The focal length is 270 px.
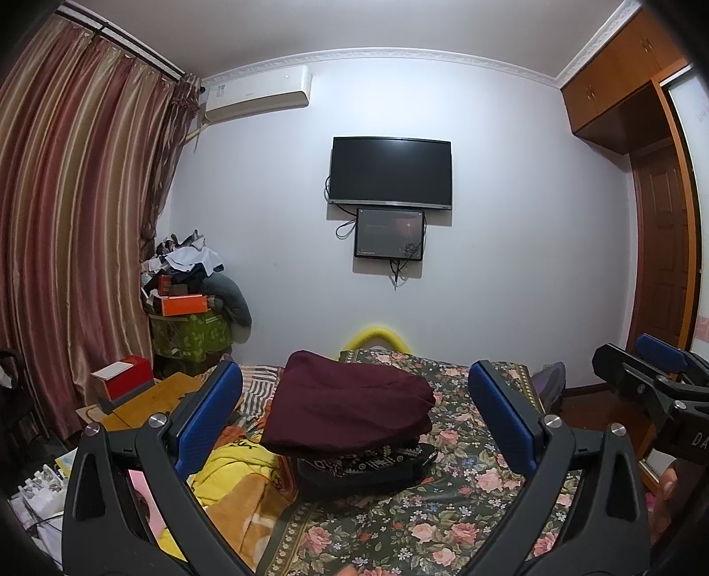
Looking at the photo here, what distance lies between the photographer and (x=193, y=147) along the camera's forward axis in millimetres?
1713

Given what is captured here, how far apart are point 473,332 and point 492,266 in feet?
1.437

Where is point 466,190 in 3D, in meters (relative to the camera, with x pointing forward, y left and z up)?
(1.530, -0.693, 0.596)

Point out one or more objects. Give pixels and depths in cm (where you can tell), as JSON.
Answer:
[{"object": "folded dark patterned garment", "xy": [367, 465], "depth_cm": 40.6}, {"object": "floral bed cover", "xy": [443, 509], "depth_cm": 35.3}, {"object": "red box", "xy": [126, 377]}, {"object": "cluttered green stand", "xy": [191, 328], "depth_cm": 134.7}, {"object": "striped curtain", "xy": [66, 244]}, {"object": "orange blanket", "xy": [247, 512]}]

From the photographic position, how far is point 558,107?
134.4 centimetres

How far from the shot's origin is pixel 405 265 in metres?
1.626

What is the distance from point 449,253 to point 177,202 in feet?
6.759

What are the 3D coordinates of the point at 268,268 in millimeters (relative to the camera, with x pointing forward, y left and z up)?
(1729, 575, 112)

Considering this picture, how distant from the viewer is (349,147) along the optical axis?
5.044 feet

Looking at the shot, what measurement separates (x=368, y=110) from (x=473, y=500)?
1975 millimetres

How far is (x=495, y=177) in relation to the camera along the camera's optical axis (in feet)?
4.907

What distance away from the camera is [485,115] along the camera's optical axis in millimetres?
1448

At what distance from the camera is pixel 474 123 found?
4.817ft

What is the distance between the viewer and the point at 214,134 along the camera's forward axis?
1.683m

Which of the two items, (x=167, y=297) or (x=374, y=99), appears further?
(x=374, y=99)

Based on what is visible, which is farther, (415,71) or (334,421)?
(415,71)

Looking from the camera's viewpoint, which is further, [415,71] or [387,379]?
[415,71]

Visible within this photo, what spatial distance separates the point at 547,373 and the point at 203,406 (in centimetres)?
185.1
